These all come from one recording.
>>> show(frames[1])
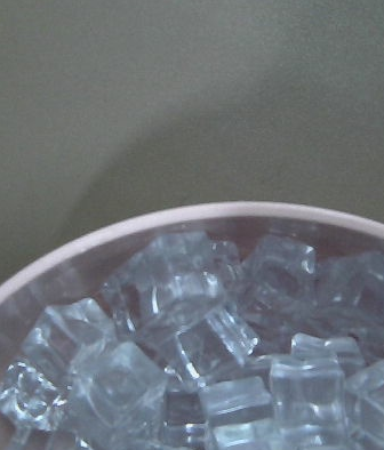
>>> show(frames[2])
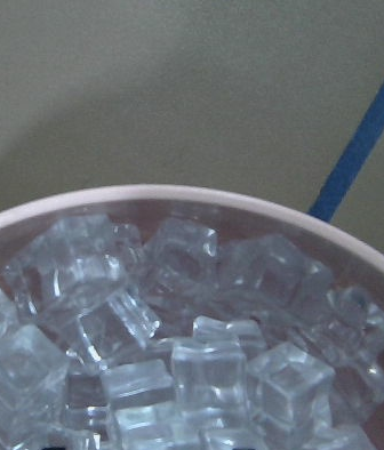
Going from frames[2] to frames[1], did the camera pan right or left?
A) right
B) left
B
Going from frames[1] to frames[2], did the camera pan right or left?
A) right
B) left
A
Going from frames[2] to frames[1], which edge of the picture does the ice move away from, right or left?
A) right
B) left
B
